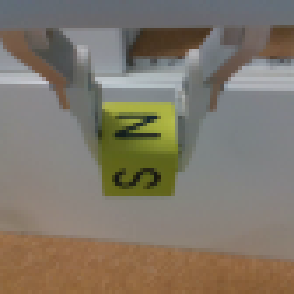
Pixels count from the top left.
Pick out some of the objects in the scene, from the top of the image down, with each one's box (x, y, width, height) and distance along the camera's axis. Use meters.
1. white box: [0, 28, 130, 46], 0.372 m
2. white box: [0, 70, 294, 189], 0.431 m

